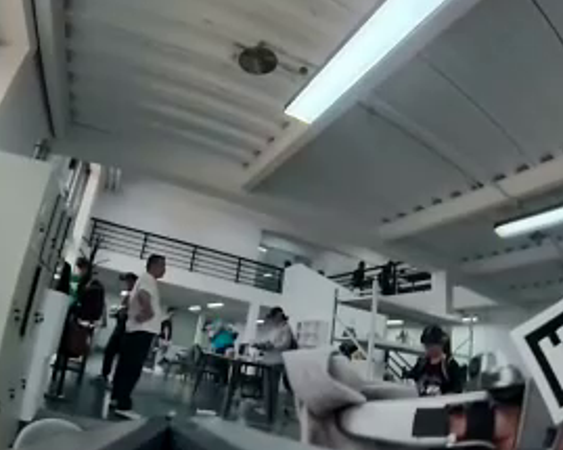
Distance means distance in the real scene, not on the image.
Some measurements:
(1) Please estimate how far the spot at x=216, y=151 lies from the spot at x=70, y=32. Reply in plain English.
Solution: Measured in 3D, the distance from the spot at x=216, y=151 to the spot at x=70, y=32 is 1.60 metres.
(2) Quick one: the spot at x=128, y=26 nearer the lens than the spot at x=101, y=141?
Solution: yes
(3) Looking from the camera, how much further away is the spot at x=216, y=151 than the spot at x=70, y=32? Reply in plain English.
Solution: The distance from the camera to the spot at x=216, y=151 minus the distance to the spot at x=70, y=32 comes out to 1.30 metres.
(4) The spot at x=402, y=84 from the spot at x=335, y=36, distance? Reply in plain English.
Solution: A string stretched from the spot at x=402, y=84 to the spot at x=335, y=36 would measure 0.57 metres.
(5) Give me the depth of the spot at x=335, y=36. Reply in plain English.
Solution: The spot at x=335, y=36 is at a depth of 1.81 metres.
